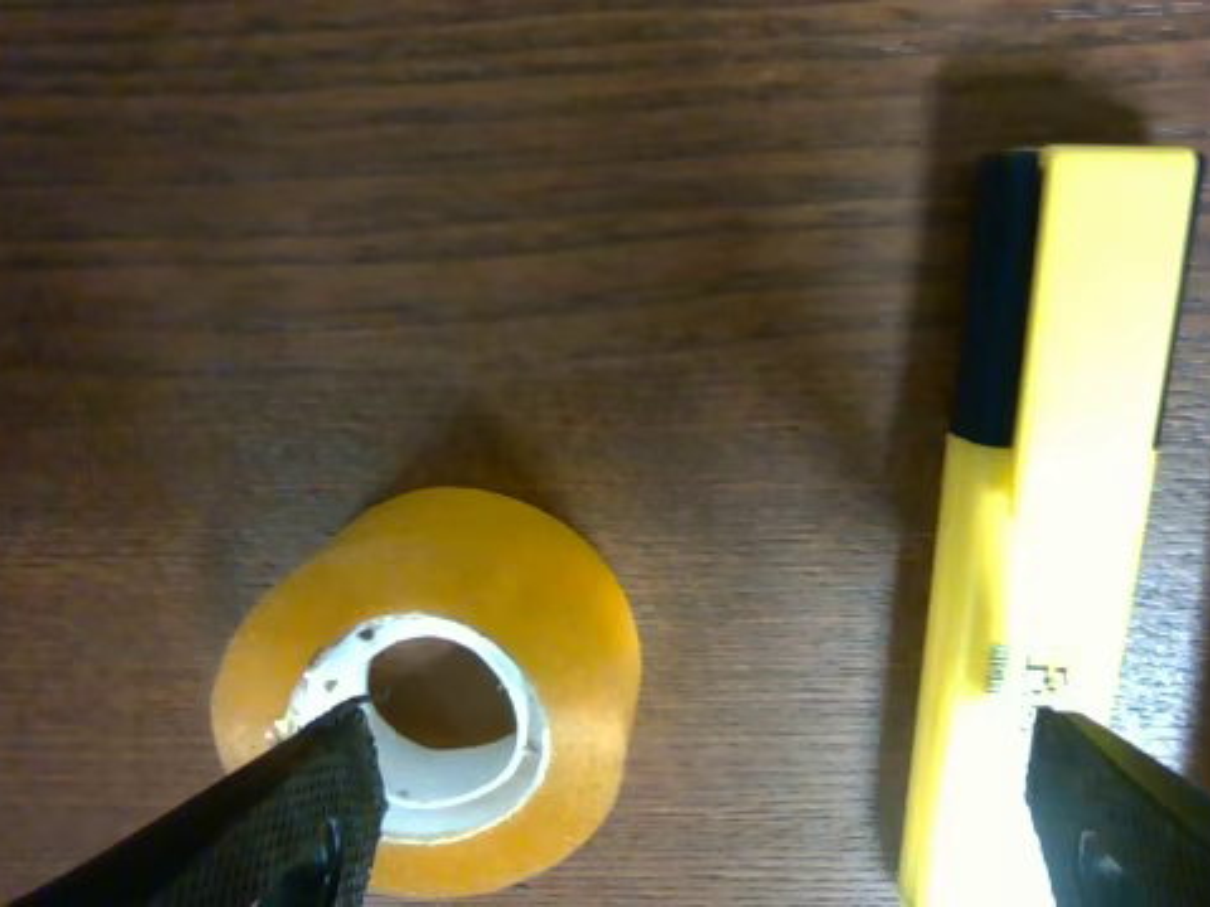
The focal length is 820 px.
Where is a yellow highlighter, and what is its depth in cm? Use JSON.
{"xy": [1085, 210], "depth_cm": 8.7}
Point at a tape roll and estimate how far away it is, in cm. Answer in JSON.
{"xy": [457, 568], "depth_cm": 10.2}
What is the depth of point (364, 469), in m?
0.117
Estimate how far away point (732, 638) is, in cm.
12.3
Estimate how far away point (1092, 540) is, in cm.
10.0
